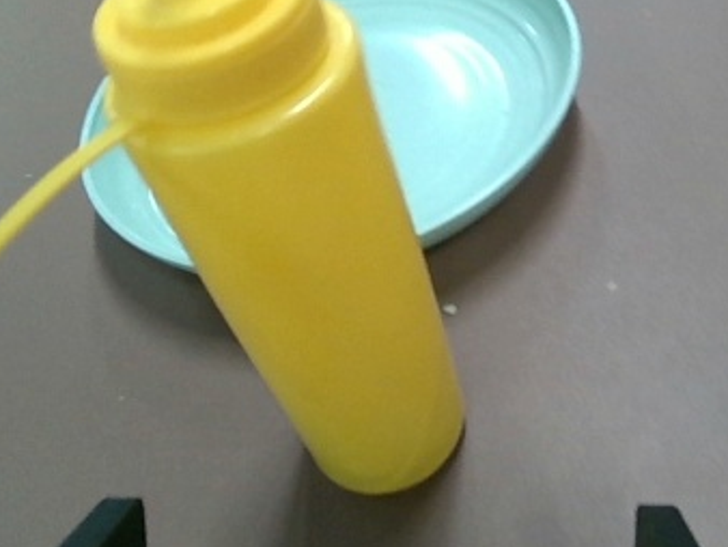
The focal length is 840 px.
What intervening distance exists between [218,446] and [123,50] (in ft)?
0.511

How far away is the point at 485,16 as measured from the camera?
1.159 feet

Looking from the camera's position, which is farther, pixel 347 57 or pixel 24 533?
pixel 24 533

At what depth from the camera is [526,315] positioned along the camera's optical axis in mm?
264

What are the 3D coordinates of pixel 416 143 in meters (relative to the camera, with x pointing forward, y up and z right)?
(0.319, 0.050, 0.021)

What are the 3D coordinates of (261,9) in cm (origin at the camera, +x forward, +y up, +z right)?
(13.3, 4.2, -1.6)

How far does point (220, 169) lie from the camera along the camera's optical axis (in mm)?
141

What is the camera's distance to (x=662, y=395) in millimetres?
236

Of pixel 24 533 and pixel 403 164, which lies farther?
pixel 403 164

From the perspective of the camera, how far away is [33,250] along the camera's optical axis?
0.342m

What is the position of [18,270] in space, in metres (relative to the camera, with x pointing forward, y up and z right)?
(0.337, 0.002, -0.132)

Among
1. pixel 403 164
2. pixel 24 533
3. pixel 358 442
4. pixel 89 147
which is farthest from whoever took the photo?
pixel 403 164

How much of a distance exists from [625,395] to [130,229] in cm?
17.3

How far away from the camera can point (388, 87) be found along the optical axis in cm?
34.5

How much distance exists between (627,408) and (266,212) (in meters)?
0.137

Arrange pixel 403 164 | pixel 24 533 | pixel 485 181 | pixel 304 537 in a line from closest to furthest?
pixel 304 537
pixel 24 533
pixel 485 181
pixel 403 164

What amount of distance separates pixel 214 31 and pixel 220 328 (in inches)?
6.83

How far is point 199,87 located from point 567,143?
0.669ft

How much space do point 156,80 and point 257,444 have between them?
0.152m

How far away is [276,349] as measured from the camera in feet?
0.608

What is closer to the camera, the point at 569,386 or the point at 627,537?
the point at 627,537

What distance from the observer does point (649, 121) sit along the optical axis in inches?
11.94

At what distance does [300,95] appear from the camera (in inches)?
5.41
